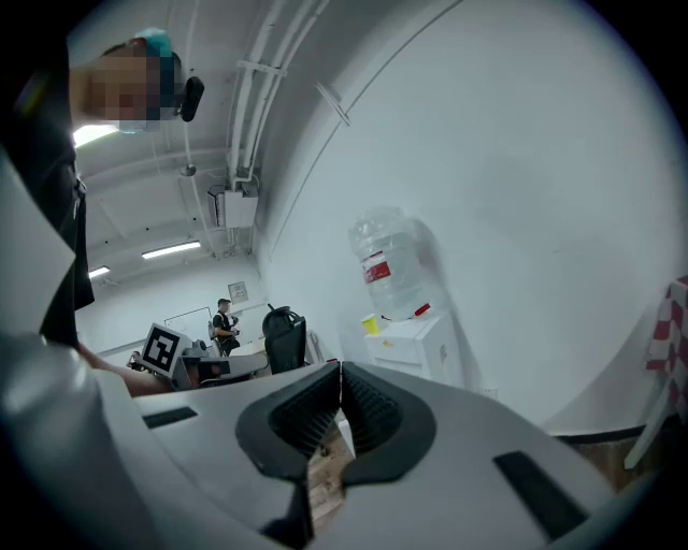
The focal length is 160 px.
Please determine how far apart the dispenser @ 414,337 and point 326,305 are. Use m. ~1.13 meters.
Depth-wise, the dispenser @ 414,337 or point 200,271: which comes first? The dispenser @ 414,337.
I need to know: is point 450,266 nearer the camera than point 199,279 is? Yes.
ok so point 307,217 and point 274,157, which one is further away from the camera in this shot Point 274,157.
